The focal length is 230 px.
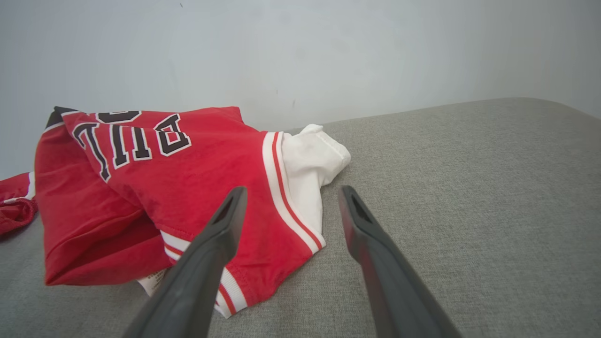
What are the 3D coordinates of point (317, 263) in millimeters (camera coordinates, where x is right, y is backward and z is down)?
(13, -170, 70)

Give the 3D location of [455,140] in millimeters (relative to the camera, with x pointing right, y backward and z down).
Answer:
(181, -266, -33)

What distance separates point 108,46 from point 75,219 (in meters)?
0.534

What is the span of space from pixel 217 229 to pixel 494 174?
24.3cm

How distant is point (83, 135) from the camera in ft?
0.586

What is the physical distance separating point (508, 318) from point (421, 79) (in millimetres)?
458

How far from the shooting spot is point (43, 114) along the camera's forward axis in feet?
1.987

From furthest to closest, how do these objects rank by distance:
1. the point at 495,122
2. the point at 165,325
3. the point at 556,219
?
1. the point at 495,122
2. the point at 556,219
3. the point at 165,325

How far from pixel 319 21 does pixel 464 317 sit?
1.573 feet

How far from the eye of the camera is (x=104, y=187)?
6.99 inches

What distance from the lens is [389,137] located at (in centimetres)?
29.8

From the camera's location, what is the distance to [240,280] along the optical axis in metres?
0.150

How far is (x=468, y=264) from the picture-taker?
14.7cm

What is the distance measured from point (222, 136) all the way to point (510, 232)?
24.0 centimetres

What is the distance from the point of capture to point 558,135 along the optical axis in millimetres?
242

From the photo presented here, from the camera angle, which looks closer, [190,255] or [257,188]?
[190,255]

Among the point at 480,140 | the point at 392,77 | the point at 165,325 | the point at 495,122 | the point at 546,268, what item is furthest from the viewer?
the point at 392,77

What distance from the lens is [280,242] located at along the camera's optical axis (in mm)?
171

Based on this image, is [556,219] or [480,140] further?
[480,140]

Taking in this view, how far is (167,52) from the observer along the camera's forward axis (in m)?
0.490

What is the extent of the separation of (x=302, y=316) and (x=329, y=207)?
0.304 ft

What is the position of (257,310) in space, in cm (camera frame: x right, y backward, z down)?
(-2.8, -15.3, 9.5)

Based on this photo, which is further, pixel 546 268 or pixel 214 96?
pixel 214 96
